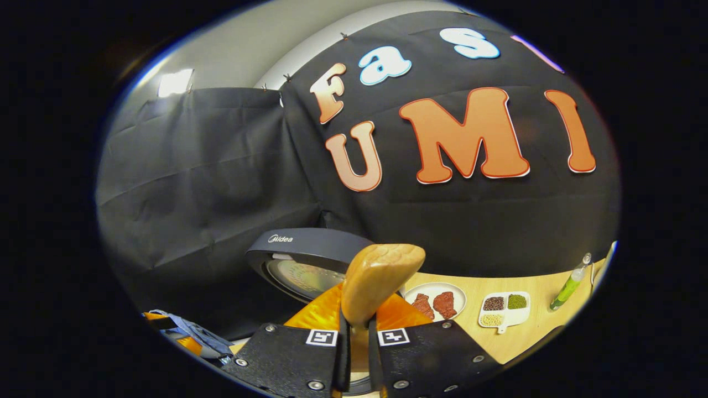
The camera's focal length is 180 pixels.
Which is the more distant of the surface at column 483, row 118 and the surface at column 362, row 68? It would be the surface at column 362, row 68.
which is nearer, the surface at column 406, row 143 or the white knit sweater I can't tell, because I don't see any white knit sweater.
